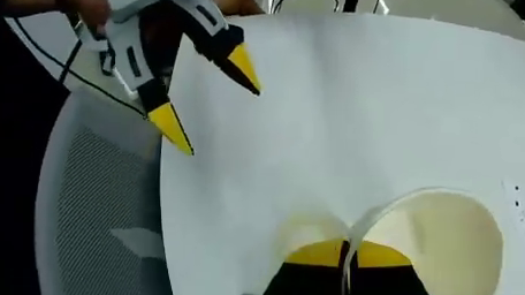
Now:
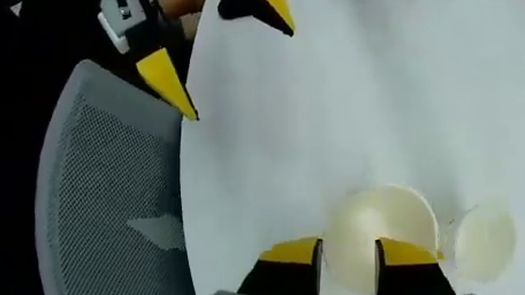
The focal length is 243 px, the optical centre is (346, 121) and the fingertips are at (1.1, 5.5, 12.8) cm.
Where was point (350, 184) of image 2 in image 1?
[307, 207]
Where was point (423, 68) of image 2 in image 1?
[374, 104]
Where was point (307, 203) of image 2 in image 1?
[271, 222]
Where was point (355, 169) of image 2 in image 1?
[311, 195]
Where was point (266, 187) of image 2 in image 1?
[235, 208]
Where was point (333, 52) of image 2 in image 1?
[295, 93]
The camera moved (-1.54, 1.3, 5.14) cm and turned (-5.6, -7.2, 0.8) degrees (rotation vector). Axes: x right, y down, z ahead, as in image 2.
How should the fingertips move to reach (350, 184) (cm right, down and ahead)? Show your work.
Match in image 1: (307, 207)
Lens distortion: too large to triangulate
Estimated depth ≈ 26.2 cm
Right of the camera ≈ 0.5 cm
Down from the camera ≈ 7.0 cm
From the fingertips = (right, down, depth) − fingertips = (0.5, 7.0, 26.2) − (1.1, 5.5, 12.8) = (-0.6, 1.5, 13.4) cm
Between the fingers? no
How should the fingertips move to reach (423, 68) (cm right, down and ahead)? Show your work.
Match in image 1: (374, 104)
Lens distortion: too large to triangulate
Estimated depth ≈ 33.9 cm
Right of the camera ≈ 11.3 cm
Down from the camera ≈ -7.8 cm
From the fingertips = (right, down, depth) − fingertips = (11.3, -7.8, 33.9) − (1.1, 5.5, 12.8) = (10.2, -13.3, 21.1) cm
Between the fingers? no
